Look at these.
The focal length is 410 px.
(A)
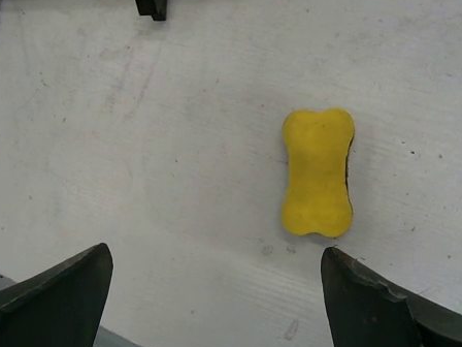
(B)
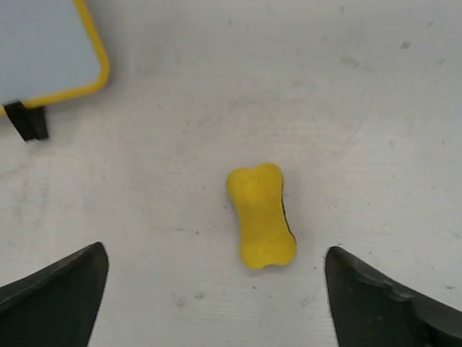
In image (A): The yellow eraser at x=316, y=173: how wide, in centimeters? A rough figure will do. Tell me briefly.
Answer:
Looks like 3 cm.
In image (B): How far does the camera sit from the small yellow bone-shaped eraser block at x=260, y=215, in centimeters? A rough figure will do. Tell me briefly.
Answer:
It's about 28 cm away.
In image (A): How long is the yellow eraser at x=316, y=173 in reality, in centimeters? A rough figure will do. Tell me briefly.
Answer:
Best guess, 7 cm.
